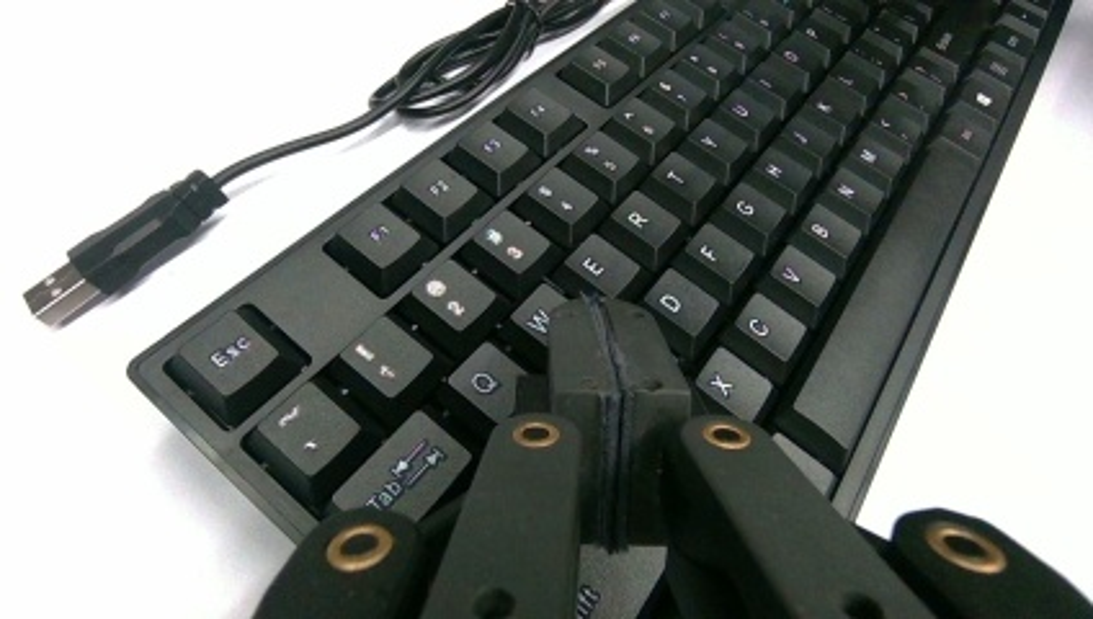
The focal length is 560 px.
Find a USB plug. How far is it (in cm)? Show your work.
Location: (114, 254)
Endpoints: (111, 228), (140, 271)
Size in pixels = √((140 − 111)² + (271 − 228)²) = 52 px
Real size ≈ 1.2 cm
Depth = focal length × real size ÷ size in pixels = 560 × 1.2 ÷ 52 = 12.9 cm
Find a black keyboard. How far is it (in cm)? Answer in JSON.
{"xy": [730, 174], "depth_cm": 15.2}
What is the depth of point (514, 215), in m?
0.131
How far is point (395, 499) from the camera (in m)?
0.097
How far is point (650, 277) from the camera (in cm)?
13.4
